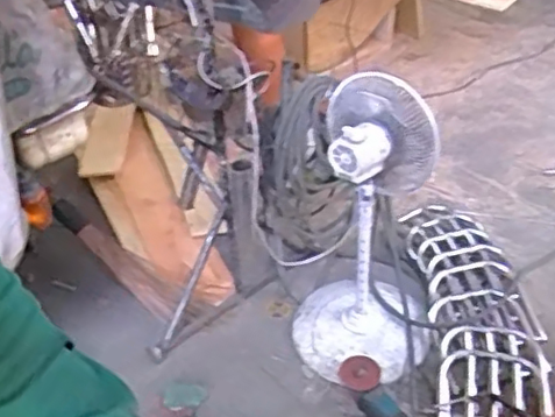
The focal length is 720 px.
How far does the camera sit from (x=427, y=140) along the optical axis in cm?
151.7

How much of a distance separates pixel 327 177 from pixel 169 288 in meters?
0.490

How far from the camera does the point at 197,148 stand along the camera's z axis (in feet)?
5.787

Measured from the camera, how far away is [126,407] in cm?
41.9

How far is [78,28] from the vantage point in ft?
6.308

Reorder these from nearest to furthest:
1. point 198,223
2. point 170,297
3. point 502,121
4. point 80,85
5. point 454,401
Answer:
point 80,85, point 454,401, point 170,297, point 198,223, point 502,121

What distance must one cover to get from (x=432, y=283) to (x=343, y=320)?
0.875ft

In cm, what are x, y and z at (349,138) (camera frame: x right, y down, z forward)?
(14.5, -14.2, 143.8)

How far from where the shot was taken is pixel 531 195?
7.268 feet

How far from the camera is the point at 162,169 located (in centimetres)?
228.3

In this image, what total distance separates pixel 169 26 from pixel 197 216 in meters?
0.650

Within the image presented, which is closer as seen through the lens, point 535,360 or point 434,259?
point 535,360

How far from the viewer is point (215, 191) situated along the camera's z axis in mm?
1671

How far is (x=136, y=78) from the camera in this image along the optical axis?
6.131ft

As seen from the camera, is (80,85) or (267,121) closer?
(80,85)

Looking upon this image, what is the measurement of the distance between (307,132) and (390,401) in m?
0.645

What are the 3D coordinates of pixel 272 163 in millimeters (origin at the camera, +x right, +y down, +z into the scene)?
(-11, -109, 1741)

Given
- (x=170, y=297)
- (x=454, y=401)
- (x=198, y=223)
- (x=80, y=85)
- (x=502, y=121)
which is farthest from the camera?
(x=502, y=121)

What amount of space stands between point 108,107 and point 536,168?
139.6cm

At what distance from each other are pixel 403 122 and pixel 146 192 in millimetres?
1046

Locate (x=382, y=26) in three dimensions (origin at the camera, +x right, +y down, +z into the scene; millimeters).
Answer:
(401, -697, 2737)

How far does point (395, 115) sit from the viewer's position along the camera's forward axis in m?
1.467

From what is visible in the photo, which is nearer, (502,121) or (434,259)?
(434,259)
